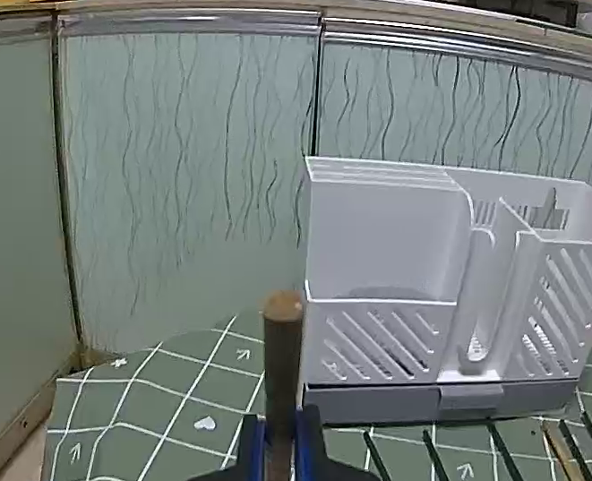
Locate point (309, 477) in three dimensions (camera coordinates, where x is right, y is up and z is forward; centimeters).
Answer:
(0.3, -4.1, 9.0)

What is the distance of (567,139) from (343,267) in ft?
1.829

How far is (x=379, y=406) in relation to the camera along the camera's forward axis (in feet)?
1.291

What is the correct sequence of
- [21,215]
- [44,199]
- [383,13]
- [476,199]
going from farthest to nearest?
[44,199] → [21,215] → [383,13] → [476,199]

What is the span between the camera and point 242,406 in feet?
1.368

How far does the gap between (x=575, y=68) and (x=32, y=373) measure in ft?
3.427

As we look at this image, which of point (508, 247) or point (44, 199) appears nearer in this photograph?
point (508, 247)

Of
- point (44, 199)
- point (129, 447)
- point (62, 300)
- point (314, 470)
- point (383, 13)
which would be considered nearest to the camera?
point (314, 470)

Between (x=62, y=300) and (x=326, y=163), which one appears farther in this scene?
(x=62, y=300)

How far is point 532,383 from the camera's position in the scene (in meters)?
0.402

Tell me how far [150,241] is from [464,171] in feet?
2.195

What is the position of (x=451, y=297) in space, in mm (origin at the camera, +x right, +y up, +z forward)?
(108, -38, 370)

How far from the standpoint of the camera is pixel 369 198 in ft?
1.174

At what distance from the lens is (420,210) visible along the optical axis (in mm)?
361

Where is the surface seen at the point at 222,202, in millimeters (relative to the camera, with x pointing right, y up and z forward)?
(-120, 62, 898)

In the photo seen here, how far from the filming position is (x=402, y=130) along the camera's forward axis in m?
0.800

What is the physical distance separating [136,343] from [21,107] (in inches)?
20.01

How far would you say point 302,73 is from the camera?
2.615 feet

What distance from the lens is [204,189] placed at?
2.939ft

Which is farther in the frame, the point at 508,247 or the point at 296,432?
the point at 508,247

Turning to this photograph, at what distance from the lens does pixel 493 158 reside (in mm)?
786

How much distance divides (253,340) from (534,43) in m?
0.582
